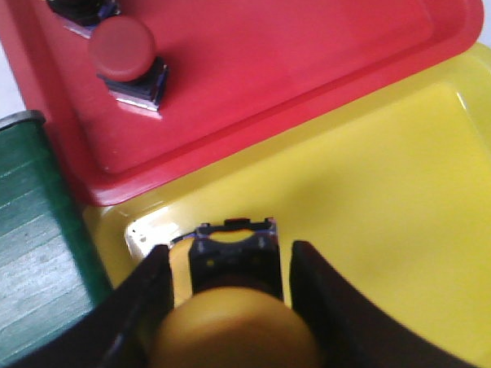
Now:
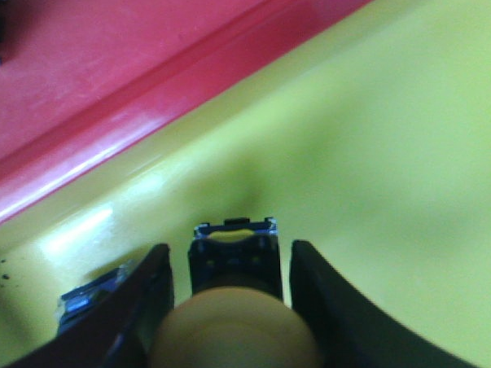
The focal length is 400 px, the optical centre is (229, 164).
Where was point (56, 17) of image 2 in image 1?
[193, 89]
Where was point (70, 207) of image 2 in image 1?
[185, 189]
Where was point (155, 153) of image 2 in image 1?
[236, 165]
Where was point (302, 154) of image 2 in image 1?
[318, 178]
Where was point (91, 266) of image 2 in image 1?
[188, 229]
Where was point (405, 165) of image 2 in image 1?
[376, 192]
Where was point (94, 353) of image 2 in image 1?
on the gripper
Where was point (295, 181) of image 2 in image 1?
[313, 193]
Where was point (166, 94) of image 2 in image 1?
[254, 130]
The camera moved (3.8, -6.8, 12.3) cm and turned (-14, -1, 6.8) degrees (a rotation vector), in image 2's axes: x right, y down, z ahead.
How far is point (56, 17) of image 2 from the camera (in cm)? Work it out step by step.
In image 1: (193, 89)
Lens distortion: small
With the camera's turn undone = (193, 89) rotated by (14, 1, -6.8) degrees = (182, -14)
Shift in x = 182 − 56 = 126 px
Pixels from centre = 182 − 229 = -47 px
Depth = (focal length × move right − pixels from centre × move ahead) ÷ shift = (400 × 3.8 − (-47) × 12.3) ÷ 126 = (1520 − (-578.1)) ÷ 126 = 2098.1 ÷ 126 = 16.7 cm
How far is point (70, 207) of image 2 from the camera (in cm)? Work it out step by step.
In image 1: (185, 189)
Lens distortion: small
With the camera's turn undone = (185, 189) rotated by (14, 1, -6.8) degrees = (189, 95)
Shift in x = 189 − 70 = 119 px
Pixels from centre = 189 − 229 = -40 px
Depth = (focal length × move right − pixels from centre × move ahead) ÷ shift = (400 × 3.8 − (-40) × 12.3) ÷ 119 = (1520 − (-492)) ÷ 119 = 2012 ÷ 119 = 16.9 cm
